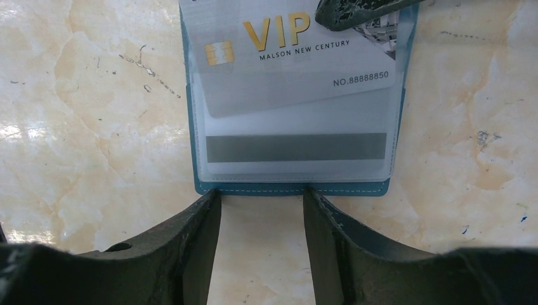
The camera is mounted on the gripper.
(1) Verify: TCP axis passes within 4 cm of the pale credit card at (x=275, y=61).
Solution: Nope.
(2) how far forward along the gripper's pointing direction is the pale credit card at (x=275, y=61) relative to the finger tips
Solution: 2.5 cm.
